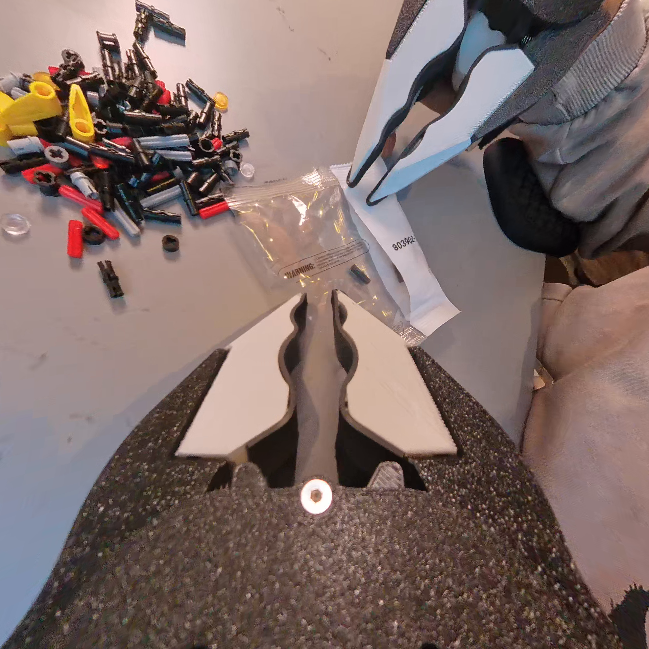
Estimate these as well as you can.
The camera sees the spot at x=76, y=448 at a depth of 4.2 in.
From where the picture was taken, the spot at x=175, y=189 is about 5.4 in away.
The spot at x=100, y=211 is at a depth of 4.8 in.
The straight-line distance between the spot at x=522, y=432 and the spot at x=37, y=47 is 15.7 in.
From the camera, the spot at x=522, y=432 is more distant than the spot at x=213, y=373 by 6.3 in.
